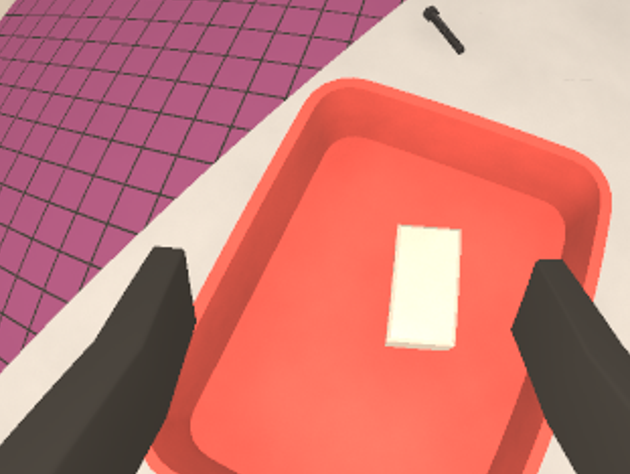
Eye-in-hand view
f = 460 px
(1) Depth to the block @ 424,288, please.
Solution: 17.7 cm
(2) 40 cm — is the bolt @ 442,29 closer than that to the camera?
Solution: yes
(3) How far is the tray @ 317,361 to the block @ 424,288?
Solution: 5.7 cm
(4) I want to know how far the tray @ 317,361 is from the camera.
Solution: 19.7 cm
